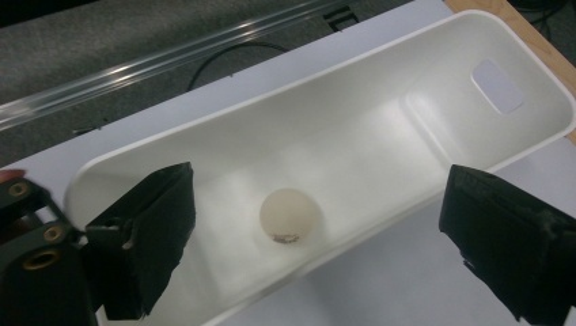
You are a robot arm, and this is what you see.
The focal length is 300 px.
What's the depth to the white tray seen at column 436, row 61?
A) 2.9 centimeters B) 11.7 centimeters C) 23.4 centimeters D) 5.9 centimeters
C
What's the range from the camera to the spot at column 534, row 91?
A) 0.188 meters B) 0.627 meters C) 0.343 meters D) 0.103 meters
A
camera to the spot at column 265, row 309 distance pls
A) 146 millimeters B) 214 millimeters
B
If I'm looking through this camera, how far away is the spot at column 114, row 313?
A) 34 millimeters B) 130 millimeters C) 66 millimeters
C
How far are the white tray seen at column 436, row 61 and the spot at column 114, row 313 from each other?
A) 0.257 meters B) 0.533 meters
A
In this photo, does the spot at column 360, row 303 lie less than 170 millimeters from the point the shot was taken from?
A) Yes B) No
B
